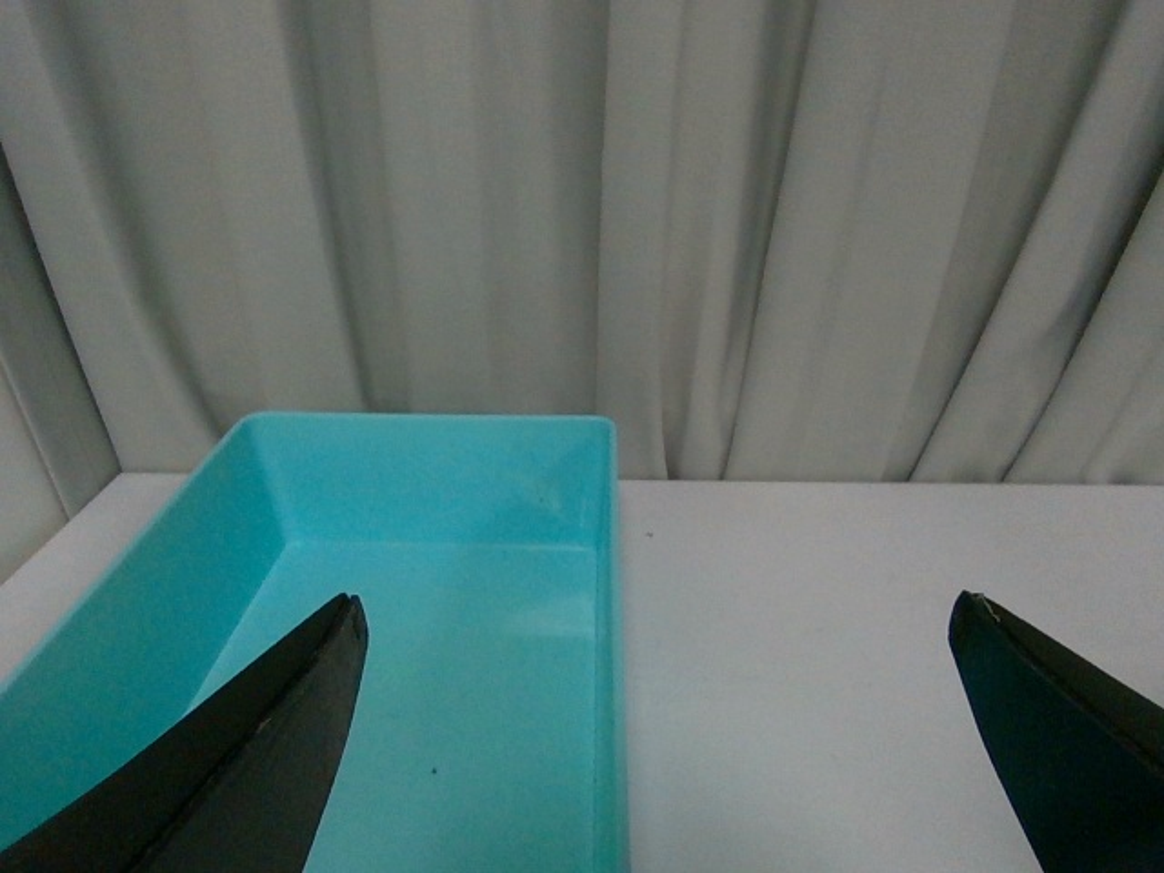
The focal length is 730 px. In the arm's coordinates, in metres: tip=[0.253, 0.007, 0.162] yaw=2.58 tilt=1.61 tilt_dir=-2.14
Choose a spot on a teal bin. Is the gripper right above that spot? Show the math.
Teal bin: at (470, 526)
Spot straight below the gripper: below the picture
Gap right in the picture ≈ -0.079 m
Gap up in the picture ≈ 0.333 m
Picture right, in the arm's axes = (cos(yaw), sin(yaw)) = (cos(2.58), sin(2.58)) = (-0.846, 0.533)
Picture up, in the arm's axes = (-sin(yaw), cos(yaw)) = (-0.533, -0.846)
Move = gap right × picture right + gap up × picture up = -0.079 × (-0.846, 0.533) + 0.333 × (-0.533, -0.846) = (-0.111, -0.324) m
Goal = tip + move = (0.253, 0.007) + (-0.111, -0.324) = (0.142, -0.317) m
Length of the move = √((-0.111)² + (-0.324)²) = 0.342 m
Lined up (within 0.02 m)? 0.342 ≥ 0.02, so no
